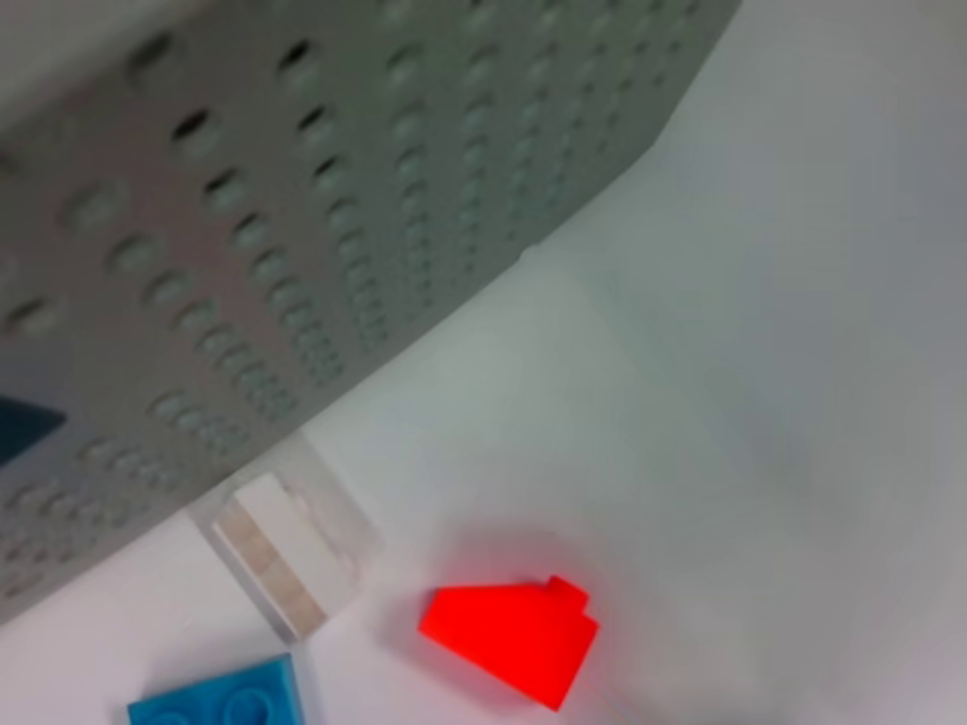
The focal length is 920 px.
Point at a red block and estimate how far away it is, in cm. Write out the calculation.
Pixel: (529, 633)
Endpoints: (453, 587), (583, 658)
Size in the image = √((583 - 453)² + (658 - 587)²) = 148 px
True size ≈ 2.8 cm
Depth = focal length · true size / size in the image = 920 · 2.8 / 148 = 17.4 cm
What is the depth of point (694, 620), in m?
0.194
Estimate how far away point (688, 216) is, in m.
0.211
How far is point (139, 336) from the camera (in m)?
0.098
